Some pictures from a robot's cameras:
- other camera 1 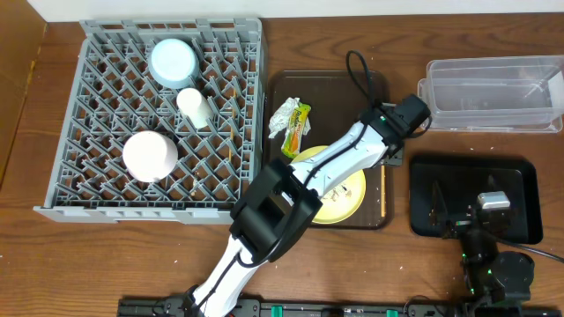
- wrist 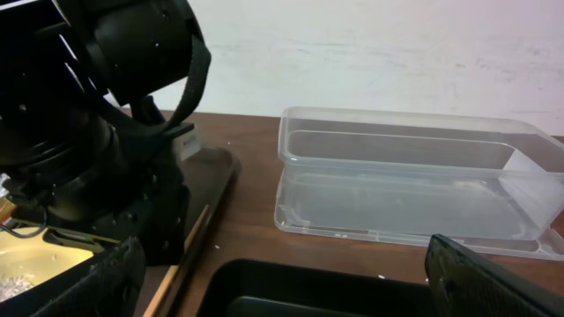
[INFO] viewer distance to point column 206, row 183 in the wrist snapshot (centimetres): 40.1
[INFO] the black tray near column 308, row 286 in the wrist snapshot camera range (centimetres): 24.2
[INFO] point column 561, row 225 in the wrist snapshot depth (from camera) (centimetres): 34.8
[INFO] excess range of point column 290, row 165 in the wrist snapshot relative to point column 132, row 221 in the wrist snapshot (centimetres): 11.3
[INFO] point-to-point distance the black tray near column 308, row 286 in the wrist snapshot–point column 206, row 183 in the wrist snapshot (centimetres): 21.6
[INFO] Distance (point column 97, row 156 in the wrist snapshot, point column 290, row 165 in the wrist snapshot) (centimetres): 17.3
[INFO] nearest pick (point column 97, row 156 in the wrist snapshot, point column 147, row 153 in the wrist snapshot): point column 97, row 156 in the wrist snapshot
